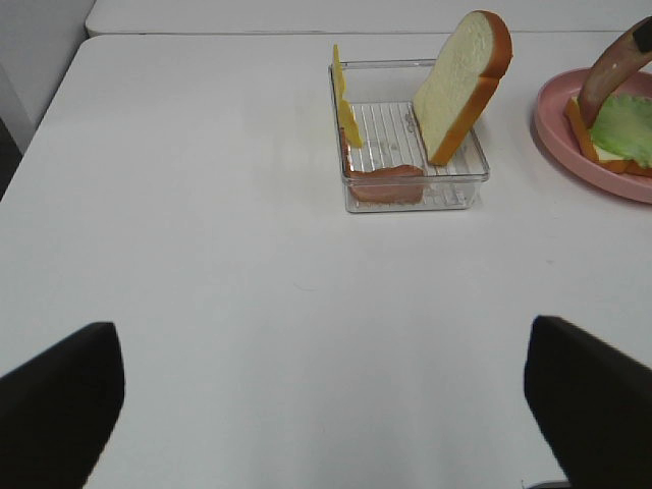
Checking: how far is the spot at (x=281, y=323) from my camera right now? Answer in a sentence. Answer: The camera is separated from the spot at (x=281, y=323) by 39.8 cm.
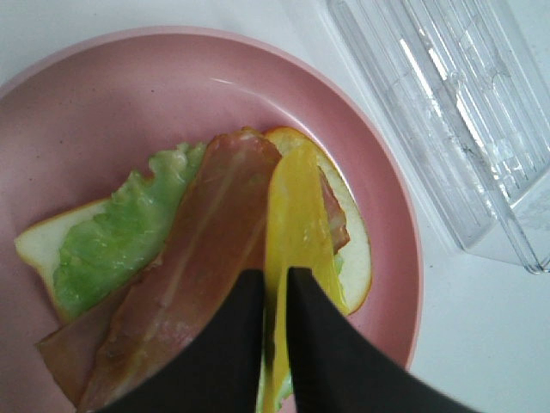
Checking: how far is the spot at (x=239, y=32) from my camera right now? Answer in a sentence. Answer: The camera is separated from the spot at (x=239, y=32) by 21.7 cm.
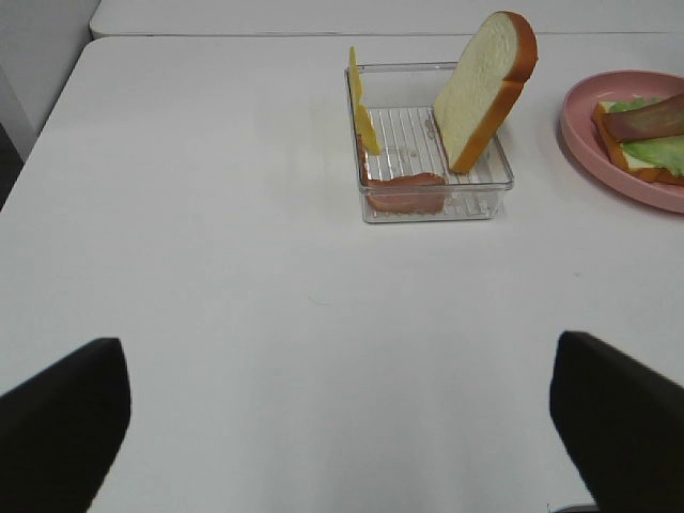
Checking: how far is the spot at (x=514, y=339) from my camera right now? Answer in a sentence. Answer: The camera is separated from the spot at (x=514, y=339) by 40.2 cm.
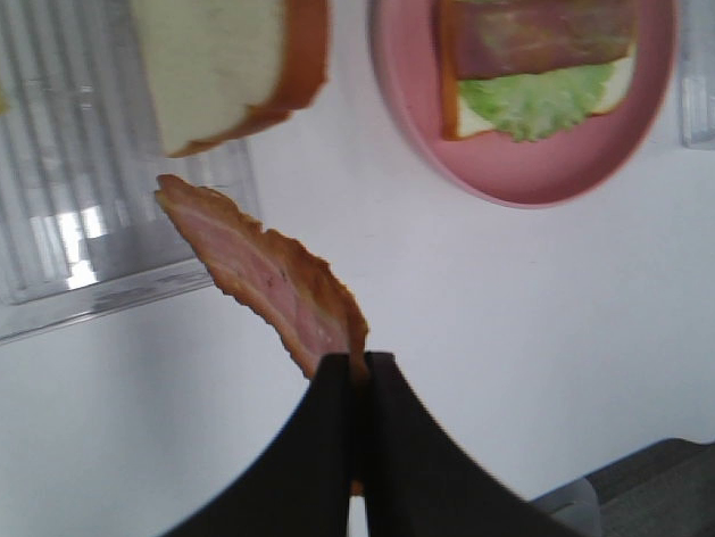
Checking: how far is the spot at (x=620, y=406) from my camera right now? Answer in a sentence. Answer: The camera is separated from the spot at (x=620, y=406) by 43.6 cm.
